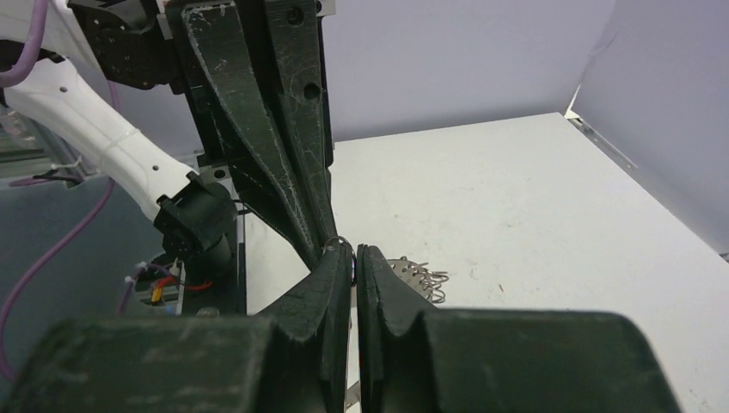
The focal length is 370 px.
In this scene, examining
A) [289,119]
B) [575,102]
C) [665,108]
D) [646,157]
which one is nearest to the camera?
[289,119]

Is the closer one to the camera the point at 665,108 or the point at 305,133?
the point at 305,133

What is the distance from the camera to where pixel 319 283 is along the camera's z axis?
0.10 m

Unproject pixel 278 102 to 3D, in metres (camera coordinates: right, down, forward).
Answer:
(-0.038, -0.046, 0.167)

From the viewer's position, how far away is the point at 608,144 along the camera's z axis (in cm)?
77.9

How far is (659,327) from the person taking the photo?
0.48 m

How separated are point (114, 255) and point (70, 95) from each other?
256mm

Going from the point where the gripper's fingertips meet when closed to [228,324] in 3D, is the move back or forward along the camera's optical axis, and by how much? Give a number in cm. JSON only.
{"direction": "back", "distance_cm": 11.5}

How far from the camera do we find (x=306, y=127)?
16.6cm

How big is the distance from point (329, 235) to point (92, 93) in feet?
1.32

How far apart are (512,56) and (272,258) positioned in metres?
0.60

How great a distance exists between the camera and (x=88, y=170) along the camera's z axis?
0.67 m

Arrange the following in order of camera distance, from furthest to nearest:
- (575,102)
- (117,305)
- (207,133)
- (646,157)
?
(575,102) > (646,157) > (117,305) > (207,133)

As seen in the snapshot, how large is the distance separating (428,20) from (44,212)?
0.73 meters

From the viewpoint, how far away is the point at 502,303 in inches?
19.81

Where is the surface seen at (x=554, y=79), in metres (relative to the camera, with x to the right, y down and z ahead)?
(0.419, -0.274, 0.803)

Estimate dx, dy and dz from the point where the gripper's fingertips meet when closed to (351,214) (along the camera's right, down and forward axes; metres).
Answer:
(-0.015, -0.004, 0.469)

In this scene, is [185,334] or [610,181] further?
[610,181]

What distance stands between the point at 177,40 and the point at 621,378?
0.18m

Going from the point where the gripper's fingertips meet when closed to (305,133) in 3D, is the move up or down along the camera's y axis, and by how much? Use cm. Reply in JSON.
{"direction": "up", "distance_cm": 5.0}

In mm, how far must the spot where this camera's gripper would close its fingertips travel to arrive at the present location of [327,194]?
31

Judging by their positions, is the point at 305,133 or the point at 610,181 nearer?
the point at 305,133

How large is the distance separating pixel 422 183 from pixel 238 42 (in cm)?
54.5

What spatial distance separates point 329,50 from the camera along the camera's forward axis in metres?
0.65

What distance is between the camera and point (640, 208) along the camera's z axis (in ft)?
2.08

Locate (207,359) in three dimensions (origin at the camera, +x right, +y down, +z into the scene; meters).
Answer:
(-0.013, 0.013, 0.031)

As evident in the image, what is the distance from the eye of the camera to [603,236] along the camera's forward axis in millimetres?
591
